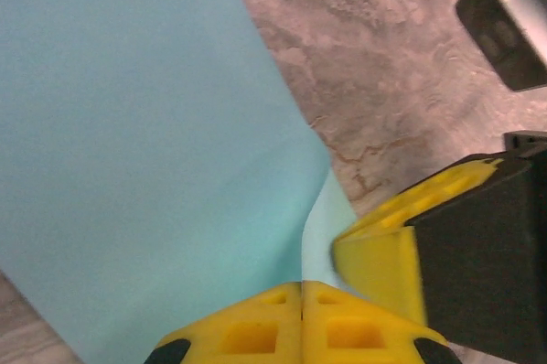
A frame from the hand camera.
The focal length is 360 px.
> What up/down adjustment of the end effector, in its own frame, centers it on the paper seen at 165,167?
up 26 millimeters
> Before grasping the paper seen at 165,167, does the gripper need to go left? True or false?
true
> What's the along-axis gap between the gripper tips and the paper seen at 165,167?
25 millimeters
